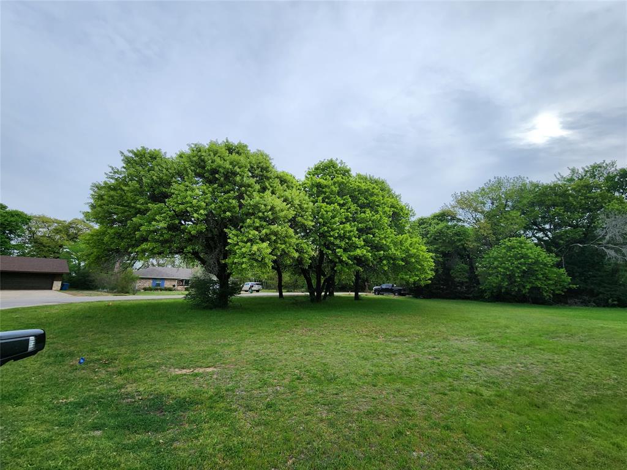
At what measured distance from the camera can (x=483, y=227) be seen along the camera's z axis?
3077 cm

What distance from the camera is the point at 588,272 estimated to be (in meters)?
27.8

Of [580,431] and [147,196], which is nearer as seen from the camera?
[580,431]

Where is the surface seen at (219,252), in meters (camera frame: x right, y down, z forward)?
(-5.03, 0.93, 15.05)

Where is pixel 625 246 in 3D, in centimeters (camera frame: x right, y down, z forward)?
(2667, 102, 2403)

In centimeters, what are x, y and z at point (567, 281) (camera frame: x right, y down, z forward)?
(2216, 409, 2455)

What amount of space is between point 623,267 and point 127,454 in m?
36.3

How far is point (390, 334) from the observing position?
10.4 meters

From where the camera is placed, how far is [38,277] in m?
35.8

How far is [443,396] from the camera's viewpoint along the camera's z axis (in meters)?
4.86

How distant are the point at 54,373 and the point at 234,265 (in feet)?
23.8

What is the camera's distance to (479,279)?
32406 millimetres

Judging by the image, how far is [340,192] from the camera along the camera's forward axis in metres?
18.6

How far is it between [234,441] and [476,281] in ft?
118

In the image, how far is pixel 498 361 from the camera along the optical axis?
275 inches

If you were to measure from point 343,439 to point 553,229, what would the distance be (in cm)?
3766

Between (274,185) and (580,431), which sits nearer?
(580,431)

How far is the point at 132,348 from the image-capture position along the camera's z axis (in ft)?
25.8

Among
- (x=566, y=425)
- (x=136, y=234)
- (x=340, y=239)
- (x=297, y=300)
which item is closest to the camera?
(x=566, y=425)

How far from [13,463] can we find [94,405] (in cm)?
158

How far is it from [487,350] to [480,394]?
12.0 ft

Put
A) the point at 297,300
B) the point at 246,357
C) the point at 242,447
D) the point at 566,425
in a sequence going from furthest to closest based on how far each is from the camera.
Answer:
1. the point at 297,300
2. the point at 246,357
3. the point at 566,425
4. the point at 242,447

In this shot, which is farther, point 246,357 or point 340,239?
point 340,239
